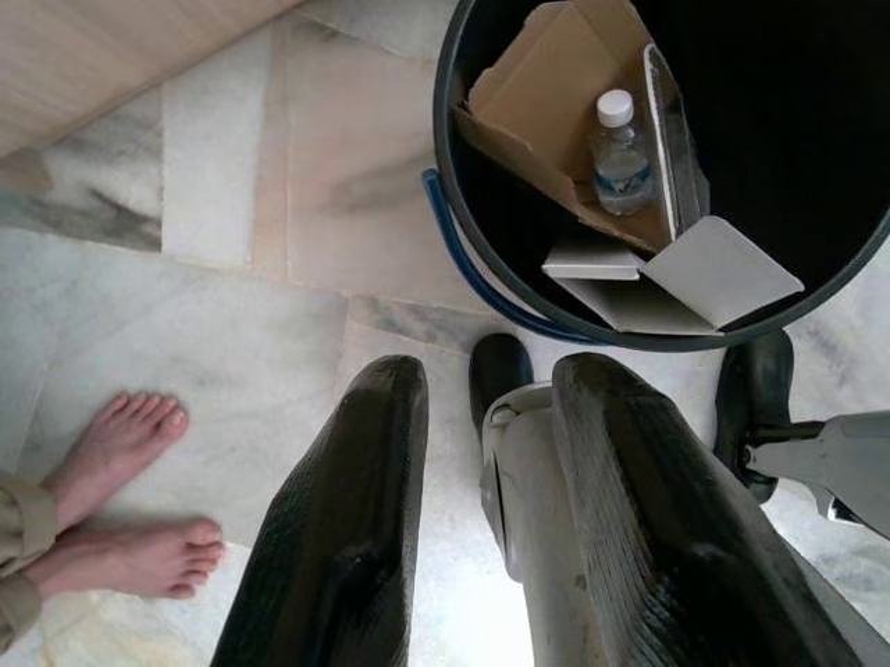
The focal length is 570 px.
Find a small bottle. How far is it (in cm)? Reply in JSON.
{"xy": [622, 184], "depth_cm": 54.8}
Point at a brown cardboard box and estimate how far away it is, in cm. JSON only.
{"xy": [530, 114], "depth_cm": 45.7}
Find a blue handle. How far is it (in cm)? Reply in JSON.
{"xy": [490, 295], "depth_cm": 45.3}
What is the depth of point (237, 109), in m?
0.661
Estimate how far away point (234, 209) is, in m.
0.671
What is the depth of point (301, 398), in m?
0.665
